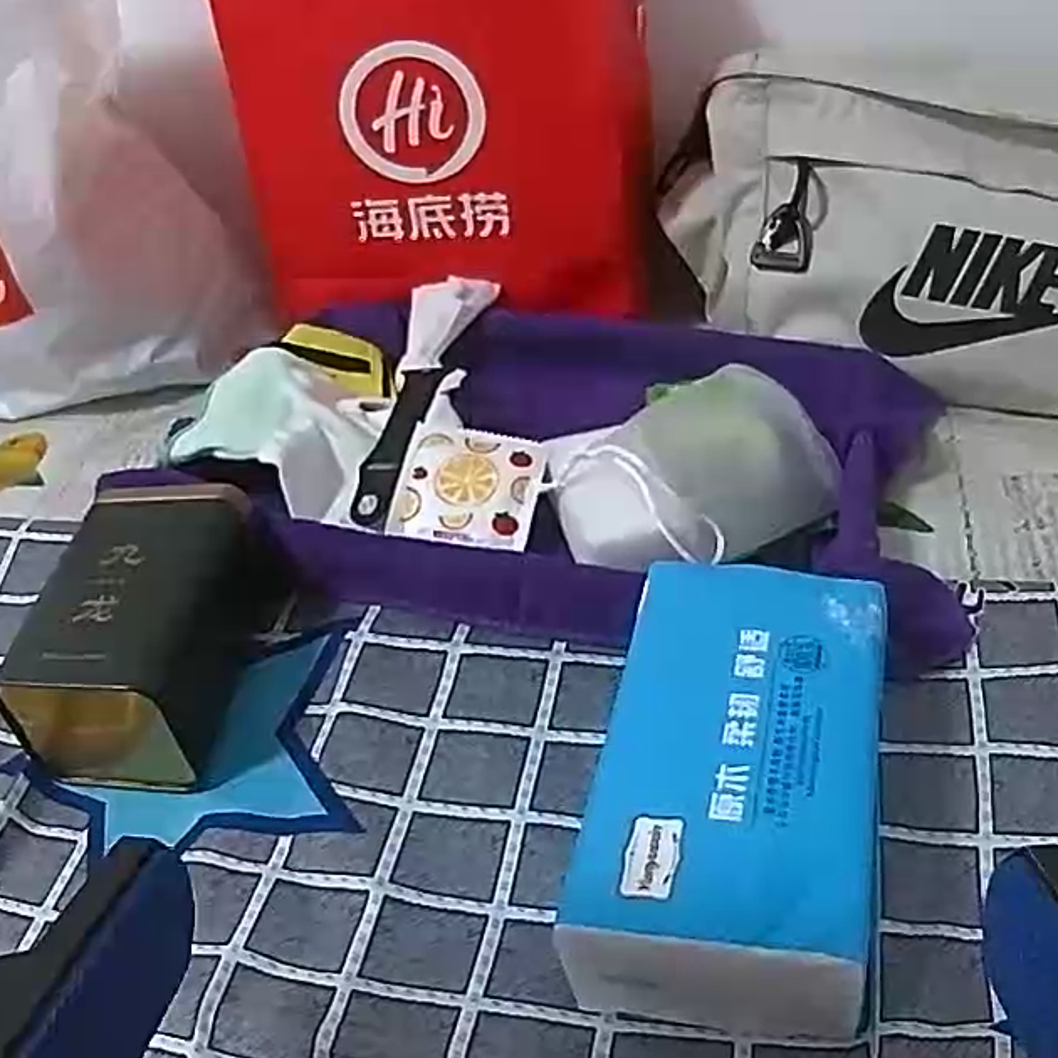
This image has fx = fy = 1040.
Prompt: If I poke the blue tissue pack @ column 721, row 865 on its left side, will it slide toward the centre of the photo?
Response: no

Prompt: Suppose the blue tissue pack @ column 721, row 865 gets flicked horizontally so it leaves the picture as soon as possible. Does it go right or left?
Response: right

